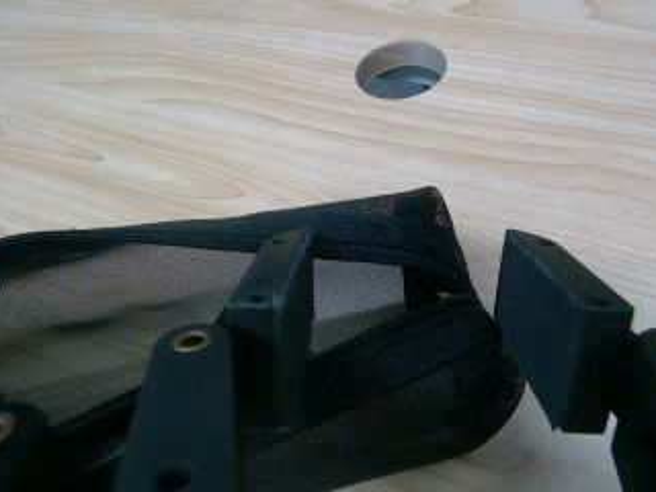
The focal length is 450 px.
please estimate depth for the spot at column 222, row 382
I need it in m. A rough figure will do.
Around 0.06 m
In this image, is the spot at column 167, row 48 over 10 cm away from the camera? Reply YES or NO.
YES
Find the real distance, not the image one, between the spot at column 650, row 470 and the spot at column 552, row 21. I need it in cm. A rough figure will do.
Around 24 cm
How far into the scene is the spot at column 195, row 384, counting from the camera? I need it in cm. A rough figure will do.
Around 6 cm
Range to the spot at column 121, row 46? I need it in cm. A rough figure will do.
Around 32 cm
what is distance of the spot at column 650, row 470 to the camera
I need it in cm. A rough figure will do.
Around 6 cm
